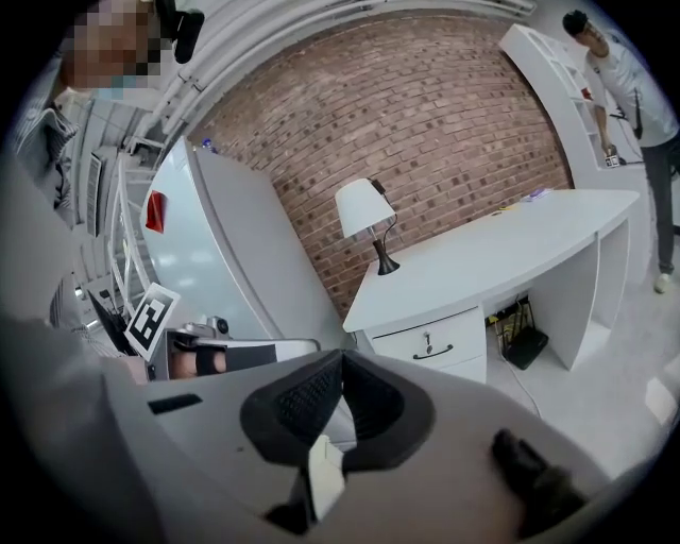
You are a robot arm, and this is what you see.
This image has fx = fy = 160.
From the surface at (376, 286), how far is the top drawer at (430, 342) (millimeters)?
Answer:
258 mm.
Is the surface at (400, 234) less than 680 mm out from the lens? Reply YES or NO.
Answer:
NO.
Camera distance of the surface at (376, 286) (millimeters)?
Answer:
568 mm.
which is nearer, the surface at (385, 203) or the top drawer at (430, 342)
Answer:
The top drawer at (430, 342).
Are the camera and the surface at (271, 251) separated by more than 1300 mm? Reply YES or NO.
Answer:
NO.
